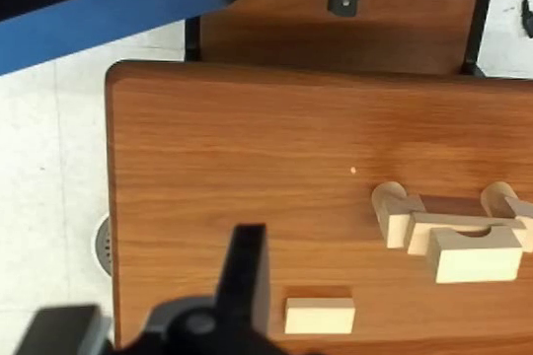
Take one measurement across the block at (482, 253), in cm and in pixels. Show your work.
True span ~ 7.2 cm
Opposite edges: (428, 256), (522, 252)
Span in the image = sqrt((522 - 428)**2 + (256 - 252)**2) = 94 px
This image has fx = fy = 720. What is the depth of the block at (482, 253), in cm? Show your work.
Distance from the camera = focal length * true span / span in the image = 720 * 7.2 / 94 = 55.1 cm
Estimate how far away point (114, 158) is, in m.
0.57
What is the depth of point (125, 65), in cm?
54.1
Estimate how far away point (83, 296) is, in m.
1.60
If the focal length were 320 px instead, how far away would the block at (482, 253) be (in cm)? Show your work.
Distance from the camera = focal length * true span / span in the image = 320 * 7.2 / 94 = 24.5 cm
